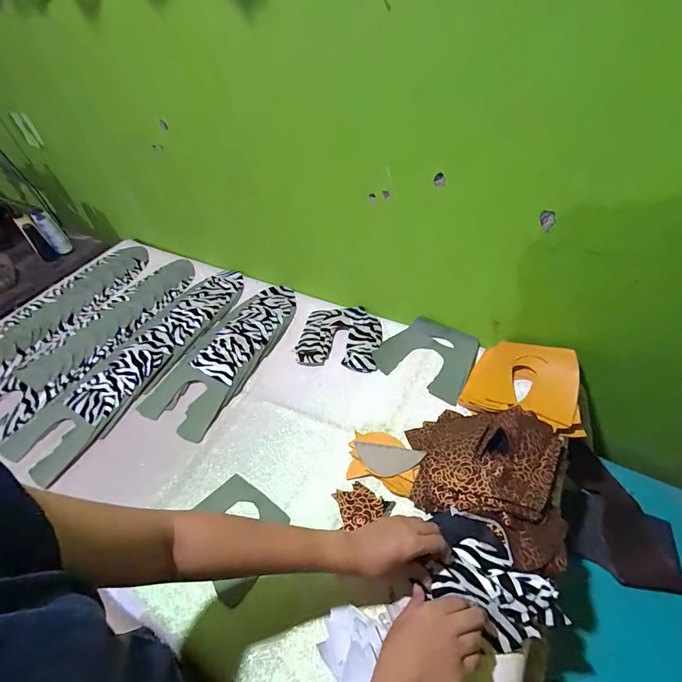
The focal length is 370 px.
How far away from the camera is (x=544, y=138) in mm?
462

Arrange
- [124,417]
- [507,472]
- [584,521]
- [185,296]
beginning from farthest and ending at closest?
[185,296]
[124,417]
[584,521]
[507,472]

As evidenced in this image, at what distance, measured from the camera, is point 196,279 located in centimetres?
92.0

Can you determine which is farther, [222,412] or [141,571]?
[222,412]

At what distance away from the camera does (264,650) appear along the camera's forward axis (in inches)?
17.02

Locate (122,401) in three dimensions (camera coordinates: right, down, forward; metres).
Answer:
(-0.409, 0.114, 0.692)

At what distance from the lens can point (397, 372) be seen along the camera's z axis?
0.684 m

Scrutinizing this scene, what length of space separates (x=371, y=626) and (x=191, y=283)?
78.8cm

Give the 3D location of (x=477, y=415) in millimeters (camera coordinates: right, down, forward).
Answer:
(219, 119, 593)

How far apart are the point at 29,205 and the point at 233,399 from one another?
103.6cm

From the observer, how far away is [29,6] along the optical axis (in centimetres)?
68.9

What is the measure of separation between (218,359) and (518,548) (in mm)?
575

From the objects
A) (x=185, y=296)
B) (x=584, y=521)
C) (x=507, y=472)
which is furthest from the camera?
(x=185, y=296)

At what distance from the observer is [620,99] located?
0.414 meters

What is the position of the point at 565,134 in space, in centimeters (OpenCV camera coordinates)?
(27.5, -25.2, 45.3)

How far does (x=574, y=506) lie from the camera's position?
59.2 cm

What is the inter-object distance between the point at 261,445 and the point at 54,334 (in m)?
0.574

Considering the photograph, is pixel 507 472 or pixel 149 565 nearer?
pixel 149 565

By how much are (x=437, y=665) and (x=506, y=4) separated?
641 mm

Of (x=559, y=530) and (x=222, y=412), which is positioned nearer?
(x=559, y=530)

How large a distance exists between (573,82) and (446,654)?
0.606m

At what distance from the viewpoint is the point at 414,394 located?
647mm

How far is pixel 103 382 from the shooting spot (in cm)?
71.6
